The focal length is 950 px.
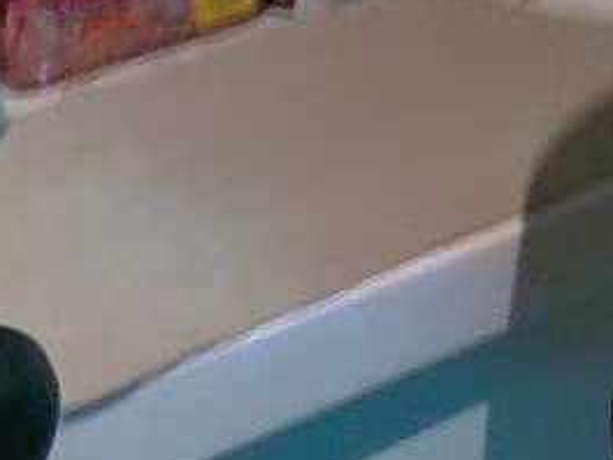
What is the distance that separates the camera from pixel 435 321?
0.265 m

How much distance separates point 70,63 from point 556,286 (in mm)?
370

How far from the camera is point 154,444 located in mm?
237

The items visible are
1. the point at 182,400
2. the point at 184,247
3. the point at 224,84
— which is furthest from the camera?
the point at 224,84

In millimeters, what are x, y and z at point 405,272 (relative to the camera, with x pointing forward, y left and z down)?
(261, -27, 12)

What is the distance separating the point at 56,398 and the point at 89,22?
485 mm

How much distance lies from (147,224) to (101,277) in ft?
0.143

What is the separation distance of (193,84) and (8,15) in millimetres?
146

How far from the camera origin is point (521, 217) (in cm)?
27.6

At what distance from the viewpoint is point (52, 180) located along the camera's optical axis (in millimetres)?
403

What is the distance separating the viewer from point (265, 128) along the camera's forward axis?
41.6cm

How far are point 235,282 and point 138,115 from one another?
20.6cm

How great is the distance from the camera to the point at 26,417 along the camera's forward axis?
0.093 meters

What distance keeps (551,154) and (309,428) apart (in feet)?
0.436

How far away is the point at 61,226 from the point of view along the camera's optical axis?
1.158ft

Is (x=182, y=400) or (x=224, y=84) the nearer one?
(x=182, y=400)

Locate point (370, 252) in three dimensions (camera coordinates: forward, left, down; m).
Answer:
(0.279, -0.018, 0.007)

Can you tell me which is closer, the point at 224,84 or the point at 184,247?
the point at 184,247

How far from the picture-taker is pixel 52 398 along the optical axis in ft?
0.335

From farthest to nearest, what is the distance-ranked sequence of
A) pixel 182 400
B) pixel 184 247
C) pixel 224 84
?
pixel 224 84 > pixel 184 247 > pixel 182 400

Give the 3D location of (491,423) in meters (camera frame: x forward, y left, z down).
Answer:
(0.293, -0.057, 0.060)

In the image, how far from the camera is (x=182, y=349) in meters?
0.243
